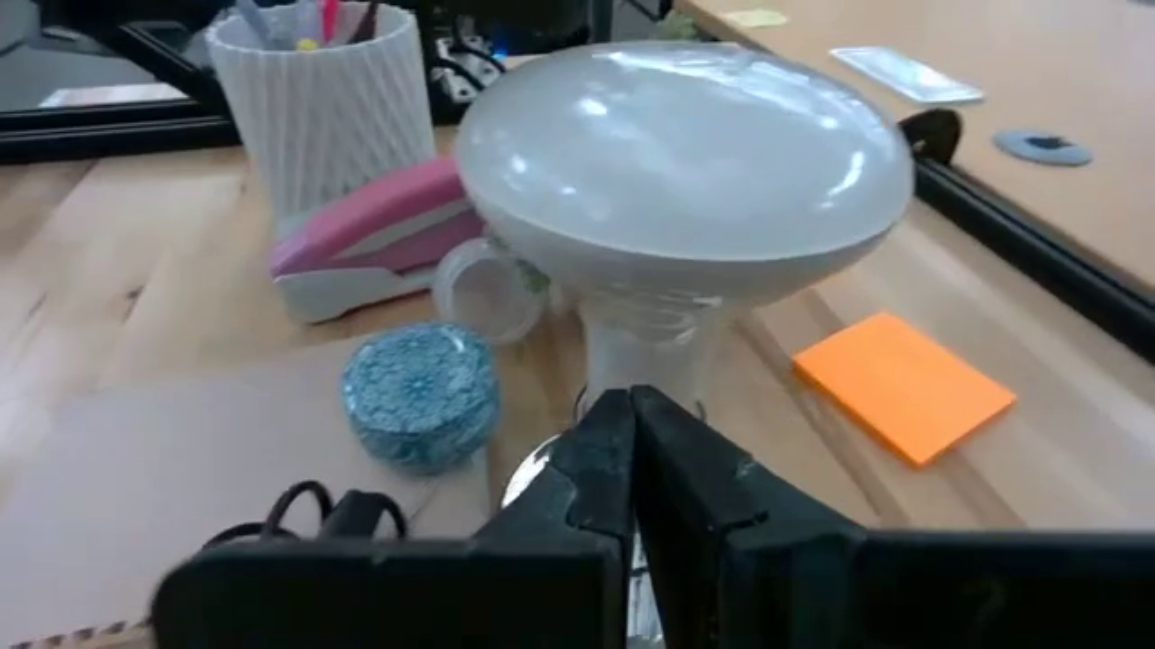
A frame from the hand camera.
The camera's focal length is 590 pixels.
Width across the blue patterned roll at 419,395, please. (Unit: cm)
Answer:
5.9 cm
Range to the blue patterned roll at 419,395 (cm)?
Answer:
22.9 cm
